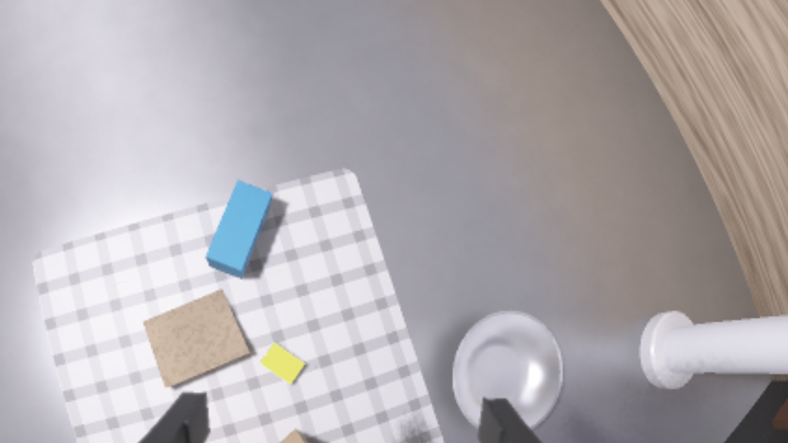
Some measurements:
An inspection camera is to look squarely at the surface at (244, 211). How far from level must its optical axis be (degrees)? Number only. 90
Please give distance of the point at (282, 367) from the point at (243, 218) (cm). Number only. 13
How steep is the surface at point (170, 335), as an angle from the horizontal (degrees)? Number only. 20
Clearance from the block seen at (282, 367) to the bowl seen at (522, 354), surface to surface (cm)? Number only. 13
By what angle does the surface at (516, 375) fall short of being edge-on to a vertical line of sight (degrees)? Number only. 88
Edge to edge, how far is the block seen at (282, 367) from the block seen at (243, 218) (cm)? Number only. 6
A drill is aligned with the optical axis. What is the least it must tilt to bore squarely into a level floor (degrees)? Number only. 22
